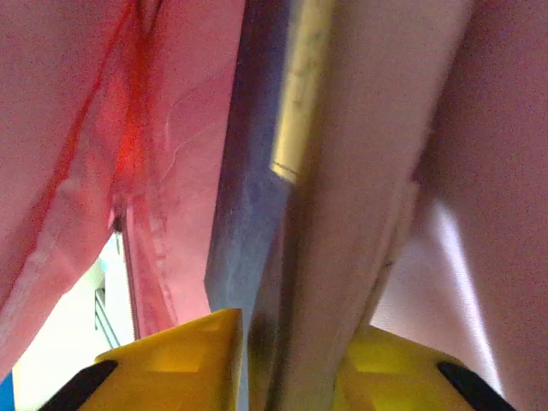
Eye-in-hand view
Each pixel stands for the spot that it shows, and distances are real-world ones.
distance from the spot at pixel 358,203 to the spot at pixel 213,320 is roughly 4.5 cm
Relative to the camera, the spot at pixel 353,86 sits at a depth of 7.1 cm.
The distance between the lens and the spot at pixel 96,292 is 60.3 cm.
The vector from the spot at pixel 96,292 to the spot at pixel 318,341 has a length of 63.7 cm.
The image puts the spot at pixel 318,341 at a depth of 7.1 cm.
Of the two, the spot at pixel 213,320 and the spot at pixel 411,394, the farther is the spot at pixel 213,320.
